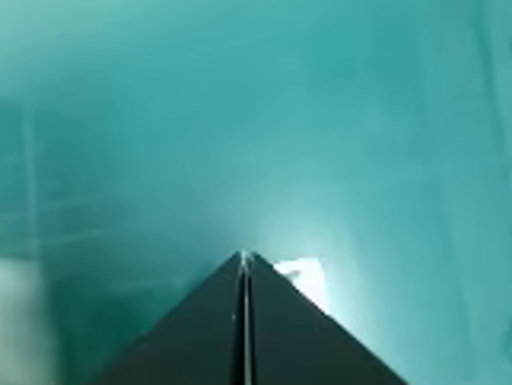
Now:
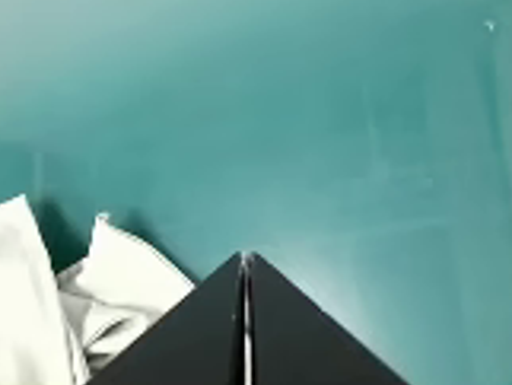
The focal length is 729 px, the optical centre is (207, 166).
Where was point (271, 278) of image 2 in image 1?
on the gripper
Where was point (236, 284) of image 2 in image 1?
on the gripper
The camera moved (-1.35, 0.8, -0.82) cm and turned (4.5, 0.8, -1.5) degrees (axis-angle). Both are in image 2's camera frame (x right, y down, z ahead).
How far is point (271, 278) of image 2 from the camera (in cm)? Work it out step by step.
Same point in image 1: it moves with the camera, so can't triangulate
Depth by eye ≈ 15.2 cm
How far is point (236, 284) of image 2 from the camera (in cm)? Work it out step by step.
Same point in image 1: it moves with the camera, so can't triangulate
Depth by eye ≈ 14.7 cm
